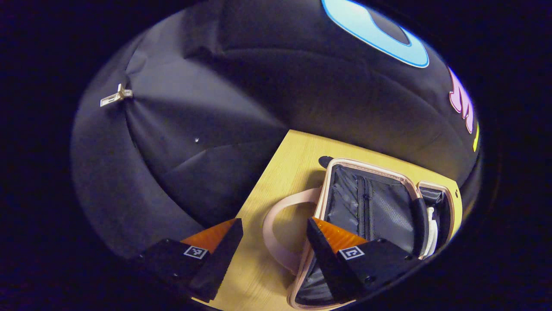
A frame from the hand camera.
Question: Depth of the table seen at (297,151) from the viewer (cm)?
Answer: 36.8 centimetres

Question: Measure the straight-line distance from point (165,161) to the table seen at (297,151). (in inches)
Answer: 15.6 inches

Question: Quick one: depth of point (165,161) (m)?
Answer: 0.320 metres

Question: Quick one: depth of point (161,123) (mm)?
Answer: 272 millimetres

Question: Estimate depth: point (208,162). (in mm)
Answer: 389 millimetres

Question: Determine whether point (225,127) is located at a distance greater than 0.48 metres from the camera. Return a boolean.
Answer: False

